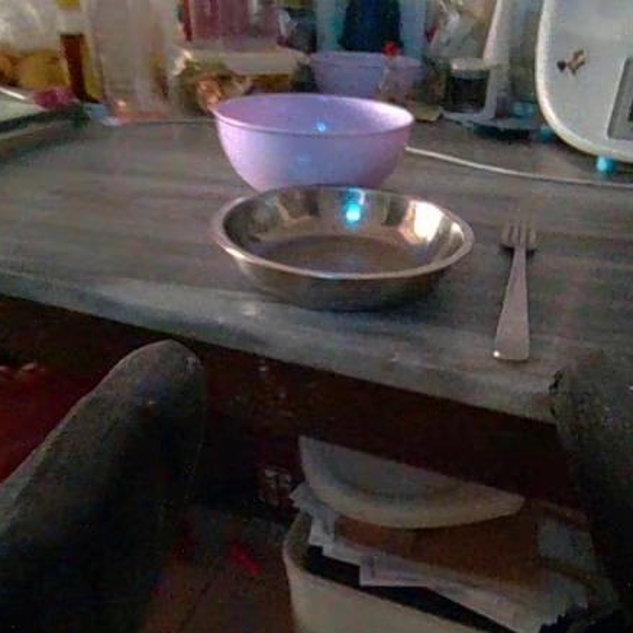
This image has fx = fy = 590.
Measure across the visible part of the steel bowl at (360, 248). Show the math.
True size ≈ 12.5 cm
Endpoints: (223, 248), (470, 248)
Size in pixels = 470 - 223 = 247 px
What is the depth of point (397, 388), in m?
0.270
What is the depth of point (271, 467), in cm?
94.1
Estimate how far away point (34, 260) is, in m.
0.339
